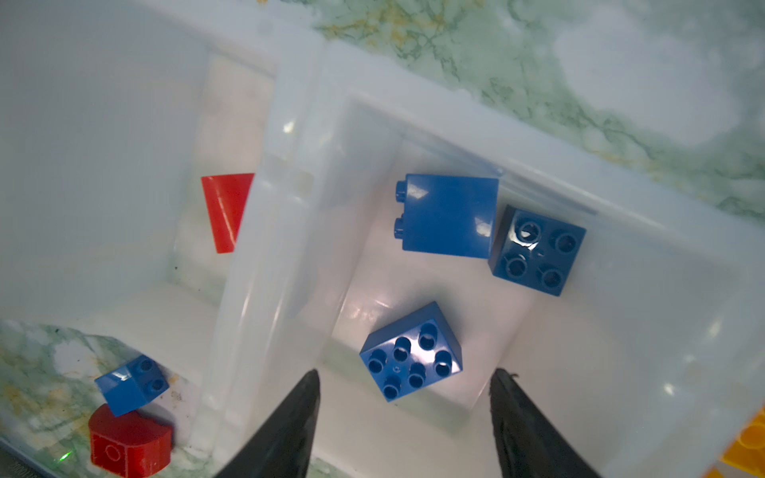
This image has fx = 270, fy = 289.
**Of the blue lego at (447, 220) and the small red block at (227, 190), which would the gripper's fingertips have to travel a shorter distance to reach?
[A] the small red block
[B] the blue lego**
B

**With the small red block at (227, 190) as the goal, is the required motion of the blue brick at (538, 243) to the left or to the right in the image?
[A] right
[B] left**
B

**Is the gripper's fingertip position past the blue brick at (538, 243) after moving 6 centimetres forward?
[A] Yes
[B] No**
A

